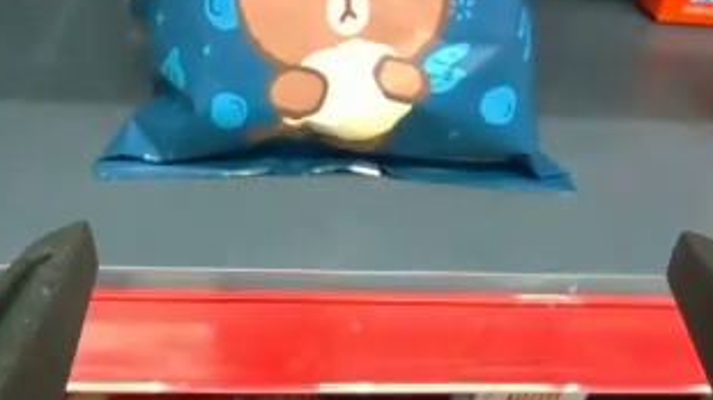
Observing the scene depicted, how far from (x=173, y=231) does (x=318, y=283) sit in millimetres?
65

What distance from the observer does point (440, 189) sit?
34.5 centimetres

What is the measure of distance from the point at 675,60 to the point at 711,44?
0.04 meters

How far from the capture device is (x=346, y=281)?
0.955ft

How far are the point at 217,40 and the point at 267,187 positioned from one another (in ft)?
0.22

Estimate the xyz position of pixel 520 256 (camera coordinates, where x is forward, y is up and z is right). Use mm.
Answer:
(307, -24, 67)

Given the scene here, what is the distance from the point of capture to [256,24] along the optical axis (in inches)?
12.50

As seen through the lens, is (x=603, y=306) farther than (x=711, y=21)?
No

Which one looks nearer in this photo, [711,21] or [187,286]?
[187,286]

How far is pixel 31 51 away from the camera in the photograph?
421mm

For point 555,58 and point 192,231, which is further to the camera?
point 555,58

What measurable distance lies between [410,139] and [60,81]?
18.9cm

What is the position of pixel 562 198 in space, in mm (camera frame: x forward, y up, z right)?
(344, 0, 93)

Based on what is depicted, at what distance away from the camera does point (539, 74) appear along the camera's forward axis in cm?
44.5

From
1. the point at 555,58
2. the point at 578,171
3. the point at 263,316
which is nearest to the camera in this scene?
the point at 263,316

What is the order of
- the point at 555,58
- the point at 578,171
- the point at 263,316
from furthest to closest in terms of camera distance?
the point at 555,58
the point at 578,171
the point at 263,316

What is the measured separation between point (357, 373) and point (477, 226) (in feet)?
0.27

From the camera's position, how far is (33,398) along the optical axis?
9.5cm

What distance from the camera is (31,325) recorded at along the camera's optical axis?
97mm

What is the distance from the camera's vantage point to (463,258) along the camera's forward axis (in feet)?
0.99

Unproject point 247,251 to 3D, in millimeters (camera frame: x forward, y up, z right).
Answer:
(297, -21, -43)

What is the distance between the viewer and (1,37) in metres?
0.43

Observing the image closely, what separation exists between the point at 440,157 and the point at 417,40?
54 mm
